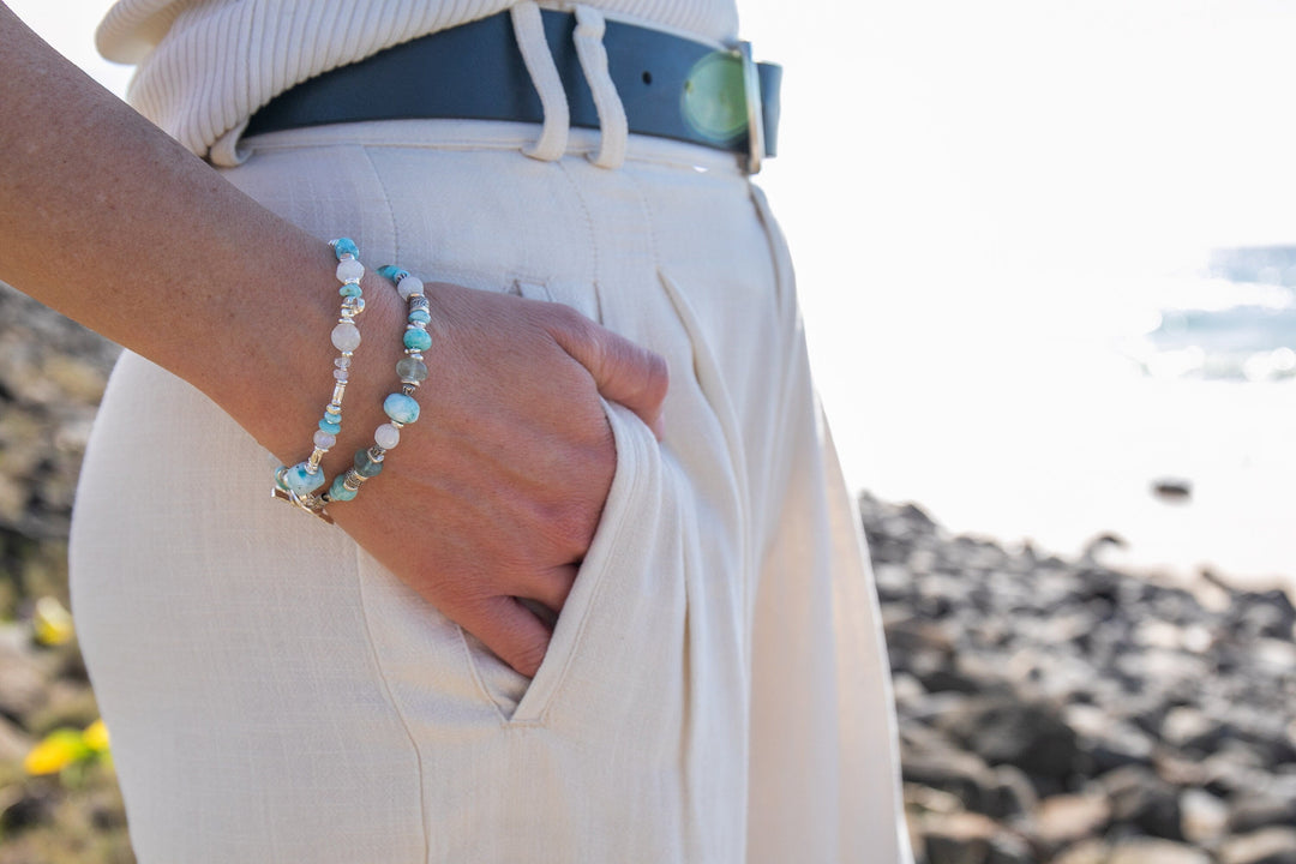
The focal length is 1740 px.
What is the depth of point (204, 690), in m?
0.439
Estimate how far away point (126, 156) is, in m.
0.400
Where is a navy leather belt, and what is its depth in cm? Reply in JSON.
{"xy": [505, 87], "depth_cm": 46.8}
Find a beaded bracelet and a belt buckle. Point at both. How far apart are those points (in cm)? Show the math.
Beaded bracelet: at (330, 421), depth ≈ 41.1 cm
Belt buckle: at (751, 109), depth ≈ 53.3 cm
Gap across the image ≈ 14.4 cm
Depth gap = 53.3 - 41.1 = 12.2 cm
Distance = √(gap across the image² + depth gap²) = √(14.4² + 12.2²) = 18.9 cm
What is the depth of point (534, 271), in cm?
46.3
